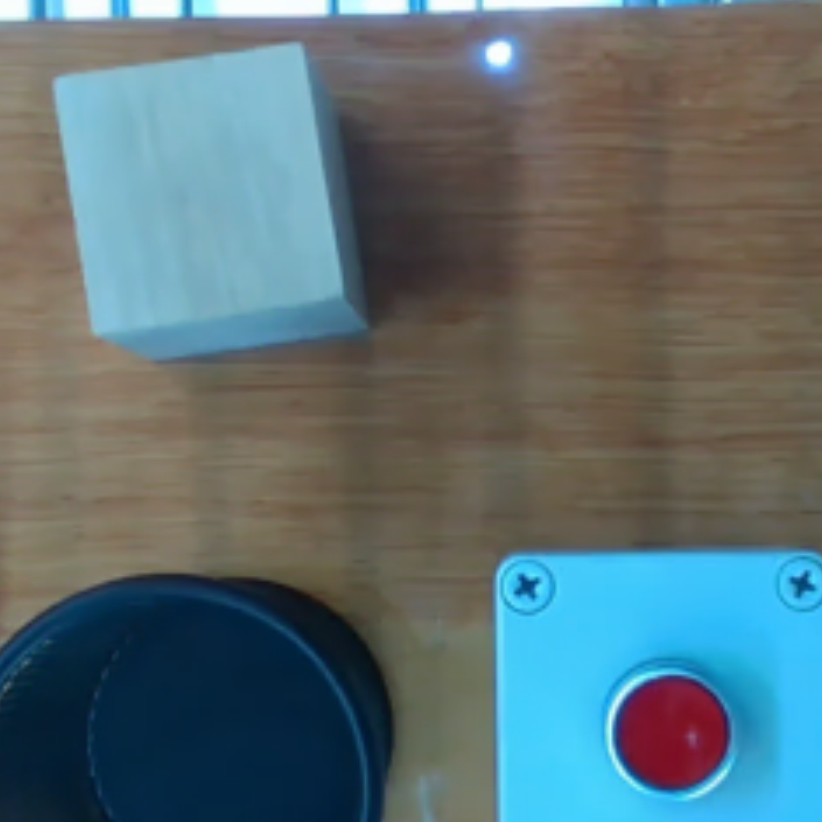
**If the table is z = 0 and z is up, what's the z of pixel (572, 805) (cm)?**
8.1 cm.

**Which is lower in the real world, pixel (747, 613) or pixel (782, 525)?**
Pixel (782, 525).

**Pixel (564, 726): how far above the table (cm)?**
8.1 cm.

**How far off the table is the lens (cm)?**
42.1 cm.

